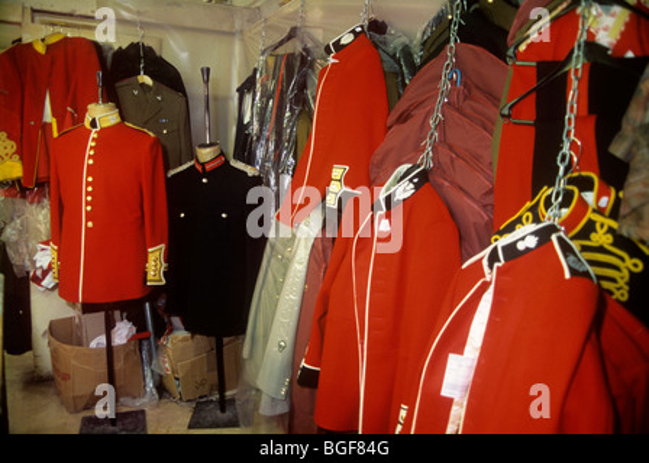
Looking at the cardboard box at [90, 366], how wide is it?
0.3 m
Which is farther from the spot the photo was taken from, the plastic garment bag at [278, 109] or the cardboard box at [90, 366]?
the cardboard box
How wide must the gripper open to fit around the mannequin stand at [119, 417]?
0.3 m
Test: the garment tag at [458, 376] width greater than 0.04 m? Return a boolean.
true
